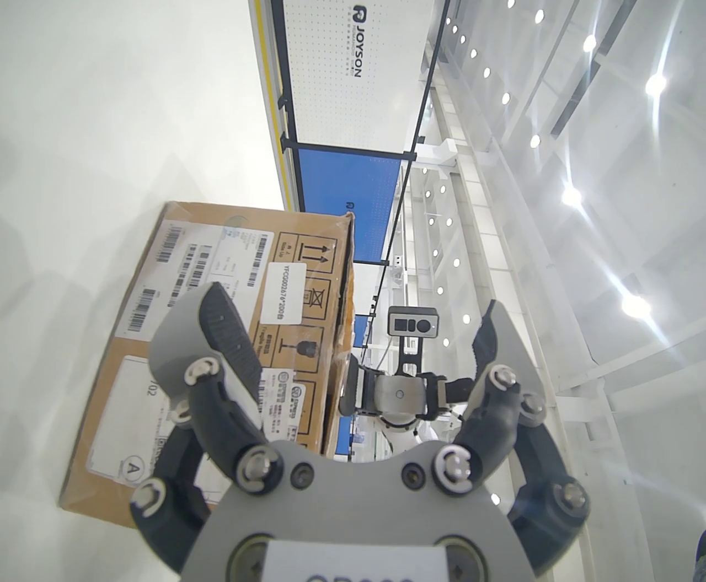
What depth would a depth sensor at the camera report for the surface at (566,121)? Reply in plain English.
The surface at (566,121) lies at roughly 4.69 m from the camera.
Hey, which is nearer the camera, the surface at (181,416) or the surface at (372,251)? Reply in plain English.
The surface at (181,416) and the surface at (372,251) differ in depth, and the closer of them is the surface at (181,416).
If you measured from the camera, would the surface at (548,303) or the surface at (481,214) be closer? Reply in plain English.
In the comparison between the surface at (548,303) and the surface at (481,214), the closer to the camera is the surface at (548,303).
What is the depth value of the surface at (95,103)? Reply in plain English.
Seen from the camera, the surface at (95,103) lies at a depth of 0.15 m.
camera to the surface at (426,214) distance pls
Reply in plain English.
The depth at the surface at (426,214) is 7.66 m.
